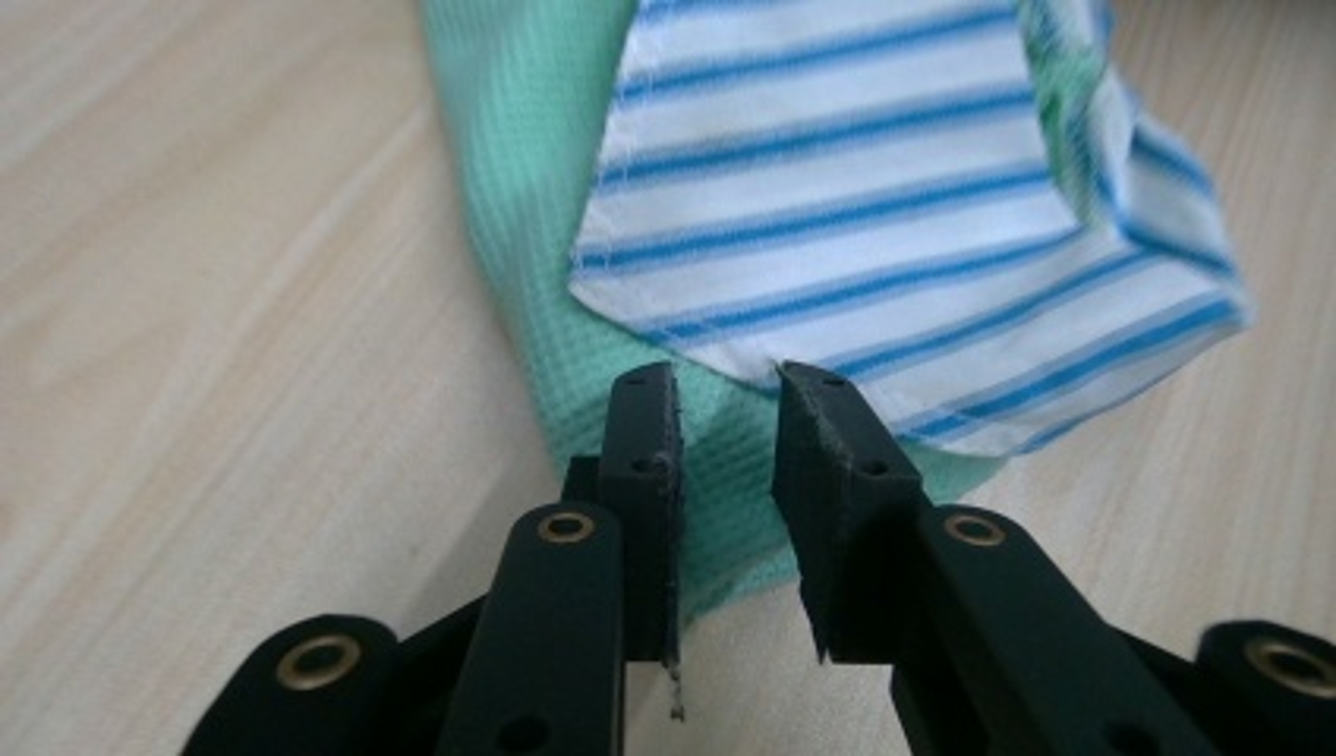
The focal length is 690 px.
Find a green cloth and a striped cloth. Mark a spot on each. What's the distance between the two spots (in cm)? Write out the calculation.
Green cloth: at (527, 55), depth ≈ 13.0 cm
Striped cloth: at (833, 225), depth ≈ 12.0 cm
Offset in the image plane ≈ 6.6 cm
Depth offset = 13.0 - 12.0 = 1.0 cm
Distance = sqrt(offset in the image plane^2 + depth offset^2) = sqrt(6.6^2 + 1.0^2) = 6.7 cm
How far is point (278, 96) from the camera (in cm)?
15.6
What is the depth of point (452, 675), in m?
0.063
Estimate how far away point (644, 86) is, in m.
0.123
